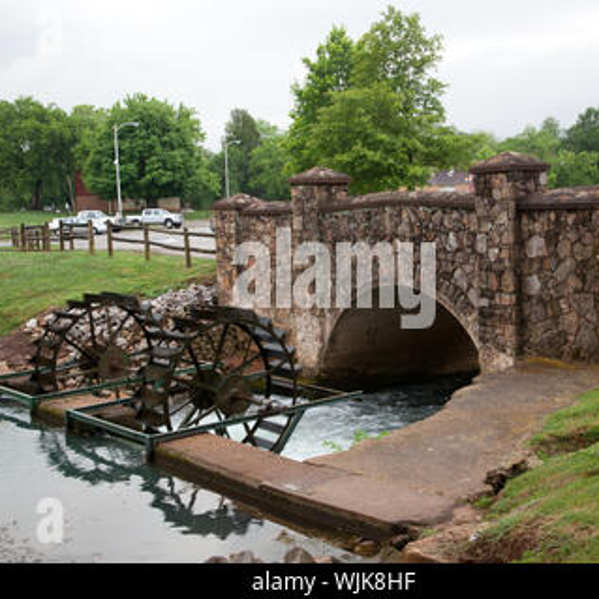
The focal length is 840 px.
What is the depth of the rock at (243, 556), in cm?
594.1
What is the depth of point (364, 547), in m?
6.10
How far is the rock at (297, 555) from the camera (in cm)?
586.1
